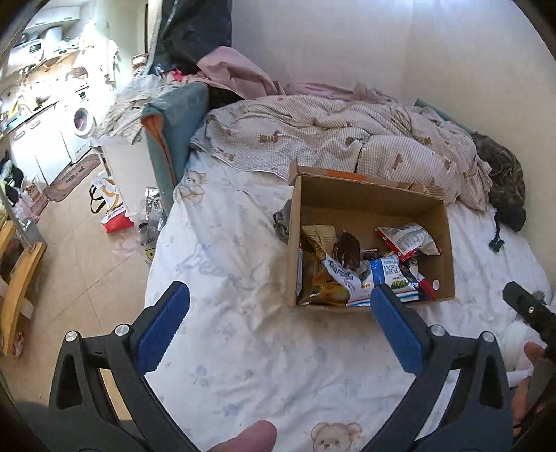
Next: the teal cushion at (174, 114) or the white sheet at (243, 341), which is closer to the camera?
Answer: the white sheet
Could you estimate how far the spot at (380, 128) is from the camera?
Answer: 61cm
What's the distance to the spot at (313, 292) from the camera position?
Answer: 29cm
